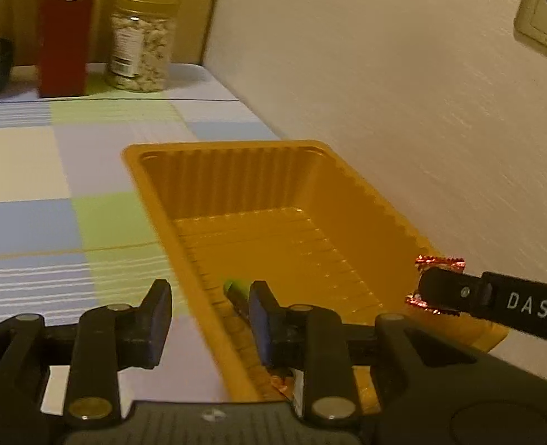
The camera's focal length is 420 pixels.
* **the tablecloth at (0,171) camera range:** 14 in
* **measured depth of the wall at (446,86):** 14 in
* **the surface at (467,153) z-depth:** 14 in
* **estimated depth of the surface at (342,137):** 19 in
